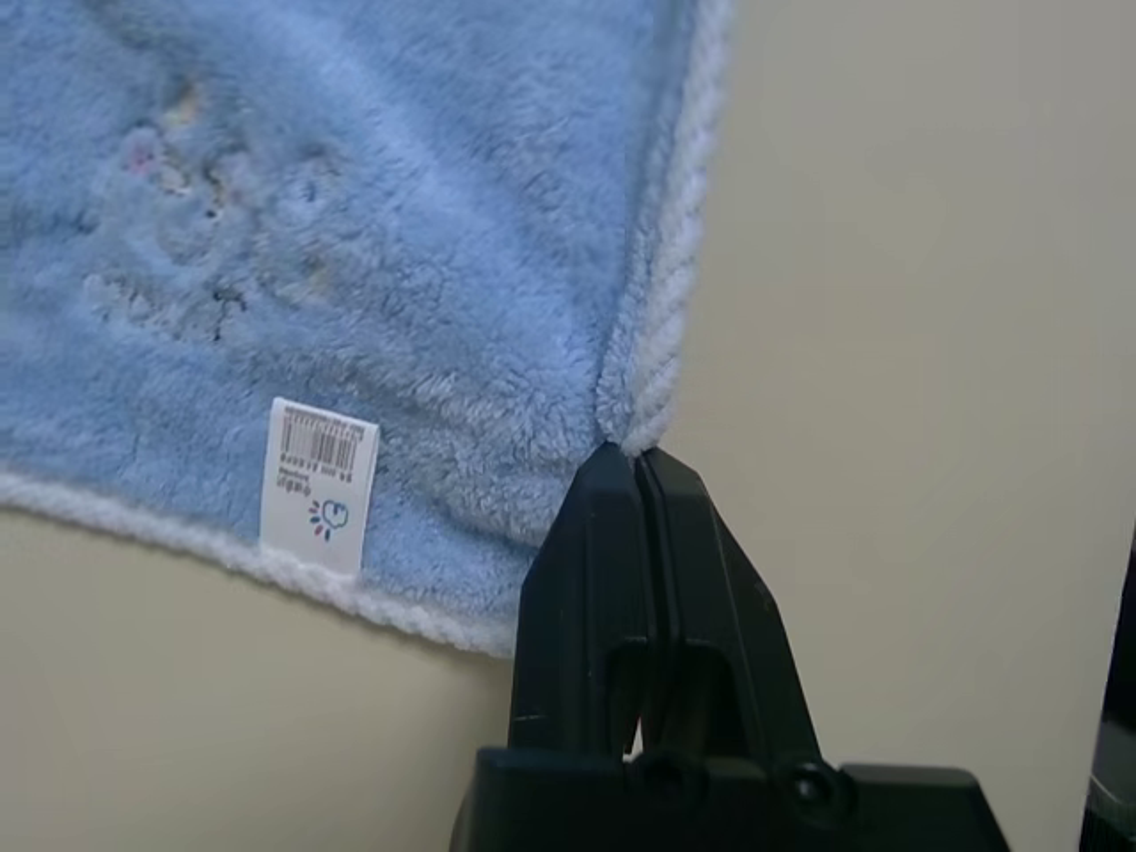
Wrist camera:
**What gripper opening do I need for the white label? In inches, please. Return JSON.**
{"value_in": 0.8}

**how far the white label from the faint dark motif
In inches, please. Return JSON.**
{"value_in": 1.9}

**From where this photo was taken, how far away is the white label? In inches, please. Return JSON.**
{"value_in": 5.2}

**What's the depth of the faint dark motif in this frame? In inches, please. Return JSON.**
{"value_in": 5.2}

